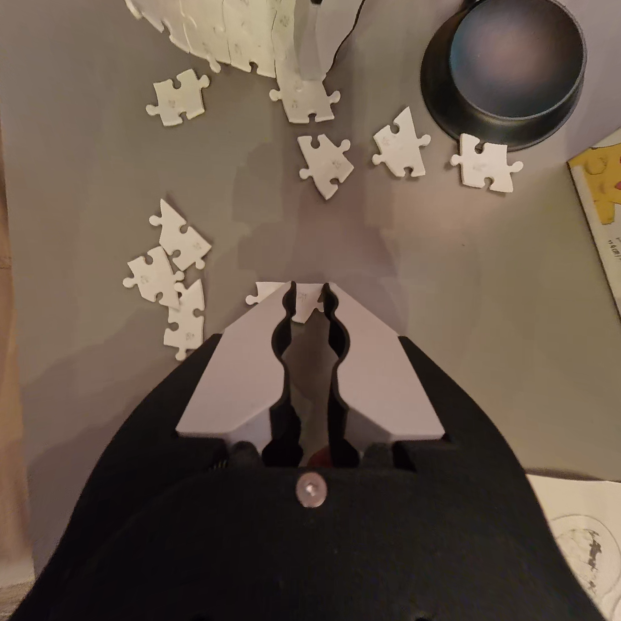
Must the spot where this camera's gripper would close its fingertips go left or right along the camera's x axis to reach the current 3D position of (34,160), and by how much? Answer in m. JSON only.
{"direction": "left", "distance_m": 0.174}

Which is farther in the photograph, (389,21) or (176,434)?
(389,21)

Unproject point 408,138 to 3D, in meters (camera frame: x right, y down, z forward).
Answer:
(0.057, -0.101, 0.153)

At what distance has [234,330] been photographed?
97 mm

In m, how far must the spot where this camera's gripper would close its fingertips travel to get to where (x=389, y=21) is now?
0.167

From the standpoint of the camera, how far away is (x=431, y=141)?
0.506 ft

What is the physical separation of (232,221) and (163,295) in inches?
2.39

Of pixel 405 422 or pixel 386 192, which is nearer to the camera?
pixel 405 422

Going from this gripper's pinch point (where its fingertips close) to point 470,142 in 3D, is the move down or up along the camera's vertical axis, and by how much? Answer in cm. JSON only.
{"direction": "up", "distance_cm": 8.2}

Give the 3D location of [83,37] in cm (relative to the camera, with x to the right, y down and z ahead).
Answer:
(-14.3, -17.3, 16.5)

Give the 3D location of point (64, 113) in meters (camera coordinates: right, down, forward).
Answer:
(-0.155, -0.124, 0.164)

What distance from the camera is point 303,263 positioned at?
15.5 centimetres

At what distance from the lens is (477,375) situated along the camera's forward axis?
0.149 m

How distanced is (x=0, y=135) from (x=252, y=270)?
20.9 cm

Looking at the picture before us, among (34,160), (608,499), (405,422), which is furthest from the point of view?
(34,160)

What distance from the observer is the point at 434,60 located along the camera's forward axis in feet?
0.491

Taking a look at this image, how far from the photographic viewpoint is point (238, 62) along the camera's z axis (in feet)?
0.493

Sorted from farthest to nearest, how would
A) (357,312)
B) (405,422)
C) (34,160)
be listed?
(34,160) > (357,312) > (405,422)

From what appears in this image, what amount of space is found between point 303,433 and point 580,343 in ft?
0.542

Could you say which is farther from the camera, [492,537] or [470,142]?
[470,142]

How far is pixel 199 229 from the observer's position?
0.159 metres

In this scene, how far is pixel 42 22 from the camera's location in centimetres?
16.6

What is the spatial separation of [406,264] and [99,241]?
0.615 ft

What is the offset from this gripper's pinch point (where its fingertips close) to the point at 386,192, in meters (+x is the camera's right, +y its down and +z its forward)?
(0.045, -0.056, 0.002)

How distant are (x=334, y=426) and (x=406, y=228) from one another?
12.2cm

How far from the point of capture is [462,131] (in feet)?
0.491
